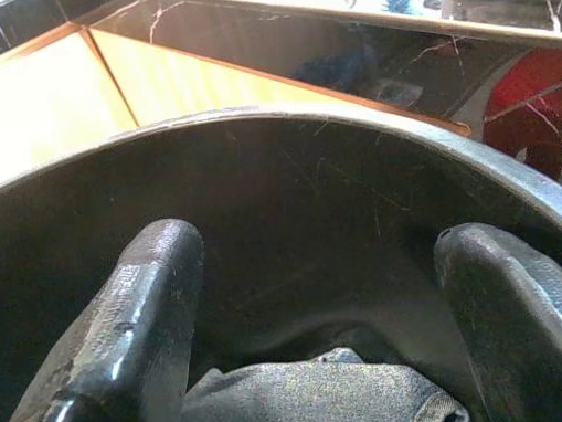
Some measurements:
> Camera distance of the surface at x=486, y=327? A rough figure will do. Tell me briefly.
Somewhere near 3 inches.
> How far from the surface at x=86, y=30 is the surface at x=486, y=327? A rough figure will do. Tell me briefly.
Best guess: 41 inches.
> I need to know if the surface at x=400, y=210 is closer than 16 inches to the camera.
yes
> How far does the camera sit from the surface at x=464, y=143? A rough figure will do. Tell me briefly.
About 5 inches.
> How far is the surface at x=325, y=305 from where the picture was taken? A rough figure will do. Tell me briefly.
Estimated at 10 inches.
